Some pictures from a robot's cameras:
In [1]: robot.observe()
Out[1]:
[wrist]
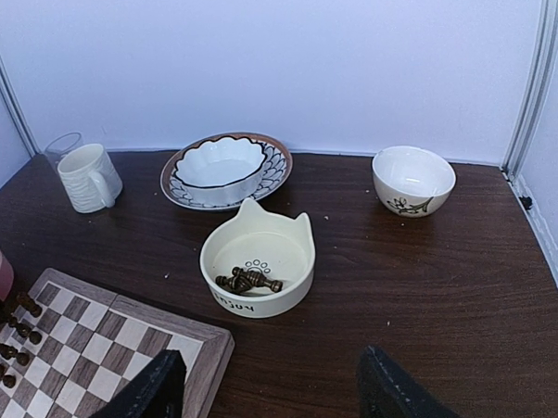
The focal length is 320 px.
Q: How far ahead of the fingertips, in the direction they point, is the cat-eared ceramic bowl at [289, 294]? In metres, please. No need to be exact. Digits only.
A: 0.18
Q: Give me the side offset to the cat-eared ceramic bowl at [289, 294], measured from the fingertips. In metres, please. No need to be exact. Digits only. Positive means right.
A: +0.02
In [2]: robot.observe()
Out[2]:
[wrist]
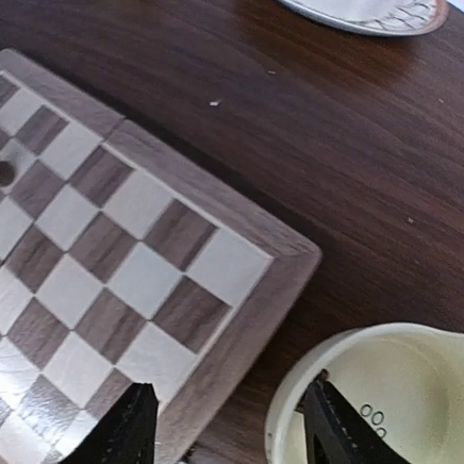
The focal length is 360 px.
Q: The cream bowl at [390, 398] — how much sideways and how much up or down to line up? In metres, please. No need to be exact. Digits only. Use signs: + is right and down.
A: (+0.09, +0.08)
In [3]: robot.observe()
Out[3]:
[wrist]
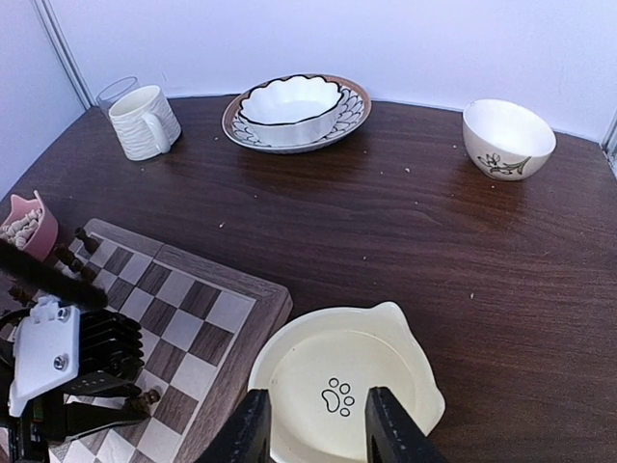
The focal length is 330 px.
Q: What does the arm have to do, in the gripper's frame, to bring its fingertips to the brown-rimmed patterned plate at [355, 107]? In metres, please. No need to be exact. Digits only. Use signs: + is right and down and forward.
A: (+0.05, -0.07, +0.37)
